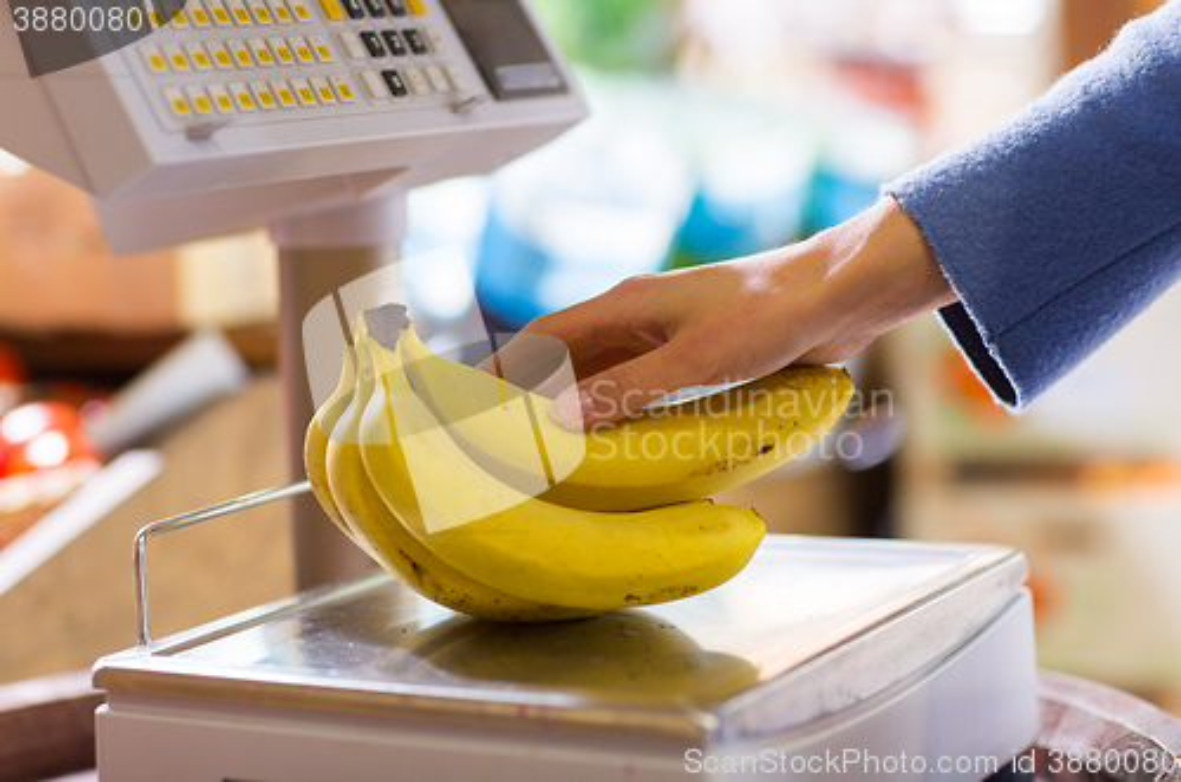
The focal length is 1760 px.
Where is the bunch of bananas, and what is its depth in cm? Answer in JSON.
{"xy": [542, 513], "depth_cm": 72.4}
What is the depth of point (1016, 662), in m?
0.82
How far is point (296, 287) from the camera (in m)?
0.91
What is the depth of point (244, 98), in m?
0.72
